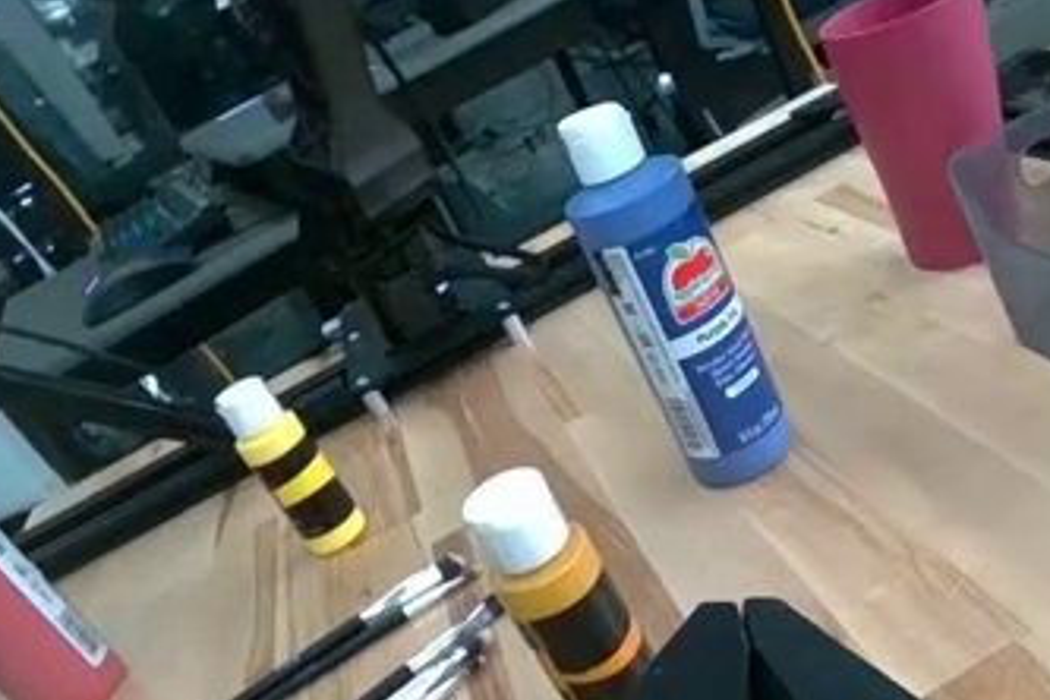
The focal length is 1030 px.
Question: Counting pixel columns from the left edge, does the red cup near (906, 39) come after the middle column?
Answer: Yes

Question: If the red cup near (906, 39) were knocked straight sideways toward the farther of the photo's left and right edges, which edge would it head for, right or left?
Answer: Left

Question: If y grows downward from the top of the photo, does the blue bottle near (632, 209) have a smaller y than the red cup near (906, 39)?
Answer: No

